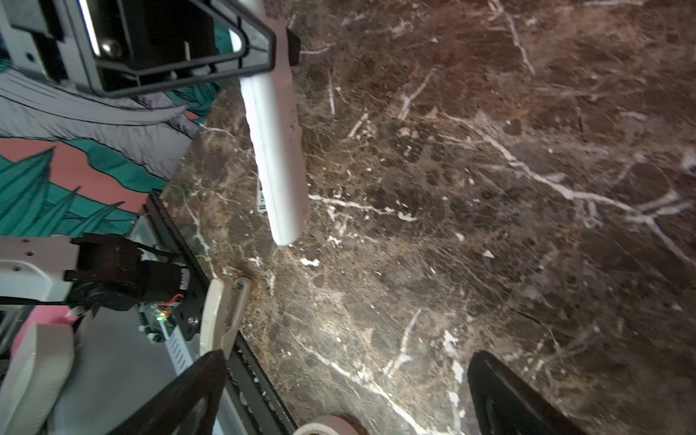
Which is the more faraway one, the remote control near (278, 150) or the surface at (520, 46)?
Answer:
the surface at (520, 46)
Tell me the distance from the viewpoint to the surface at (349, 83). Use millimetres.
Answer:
367 mm
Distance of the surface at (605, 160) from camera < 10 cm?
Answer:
nope
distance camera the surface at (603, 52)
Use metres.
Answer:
0.219 m
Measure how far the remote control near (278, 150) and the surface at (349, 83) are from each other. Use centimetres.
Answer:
27.7 cm
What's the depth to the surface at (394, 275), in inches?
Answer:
10.2 in
